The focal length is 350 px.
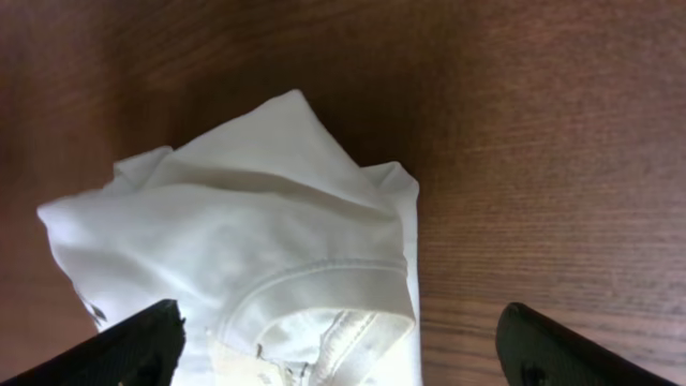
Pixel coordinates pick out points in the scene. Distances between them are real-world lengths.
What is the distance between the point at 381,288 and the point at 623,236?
0.295 ft

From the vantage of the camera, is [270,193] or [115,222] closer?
[270,193]

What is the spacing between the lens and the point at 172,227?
0.485 ft

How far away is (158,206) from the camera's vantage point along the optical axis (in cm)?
15.1

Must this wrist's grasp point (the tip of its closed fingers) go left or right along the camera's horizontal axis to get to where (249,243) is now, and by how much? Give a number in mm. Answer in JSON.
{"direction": "left", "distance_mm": 35}

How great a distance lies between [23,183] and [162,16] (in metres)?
0.260

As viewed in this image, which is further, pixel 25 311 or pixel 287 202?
pixel 25 311

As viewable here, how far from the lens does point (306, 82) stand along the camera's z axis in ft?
0.557

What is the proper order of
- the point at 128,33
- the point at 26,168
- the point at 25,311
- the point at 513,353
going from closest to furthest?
1. the point at 513,353
2. the point at 128,33
3. the point at 26,168
4. the point at 25,311

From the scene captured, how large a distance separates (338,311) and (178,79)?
0.168 meters

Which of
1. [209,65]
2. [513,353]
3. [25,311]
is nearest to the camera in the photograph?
[513,353]

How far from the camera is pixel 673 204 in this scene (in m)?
0.117

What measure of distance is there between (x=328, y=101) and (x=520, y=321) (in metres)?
0.122

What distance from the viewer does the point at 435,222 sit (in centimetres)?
15.5

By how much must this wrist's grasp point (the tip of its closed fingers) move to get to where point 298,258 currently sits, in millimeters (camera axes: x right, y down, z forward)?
(-15, -10, 35)

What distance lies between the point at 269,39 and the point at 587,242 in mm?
167

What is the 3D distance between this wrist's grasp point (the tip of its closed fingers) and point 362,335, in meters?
0.041

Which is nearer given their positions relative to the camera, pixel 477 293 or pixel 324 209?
pixel 324 209

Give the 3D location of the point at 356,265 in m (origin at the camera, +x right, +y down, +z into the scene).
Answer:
(0.006, 0.026, 0.125)

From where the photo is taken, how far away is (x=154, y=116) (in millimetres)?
226

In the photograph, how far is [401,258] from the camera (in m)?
0.130

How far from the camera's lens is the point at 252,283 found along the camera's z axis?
13.8 cm

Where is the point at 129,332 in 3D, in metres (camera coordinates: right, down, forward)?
(-0.044, 0.030, 0.072)

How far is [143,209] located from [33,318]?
1.248 ft

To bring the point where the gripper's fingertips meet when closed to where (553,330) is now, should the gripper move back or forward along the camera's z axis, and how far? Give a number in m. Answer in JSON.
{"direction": "back", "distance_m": 0.021}

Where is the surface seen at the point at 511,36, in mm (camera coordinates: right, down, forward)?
(64, -57, 128)

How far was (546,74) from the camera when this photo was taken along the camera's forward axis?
0.125 metres
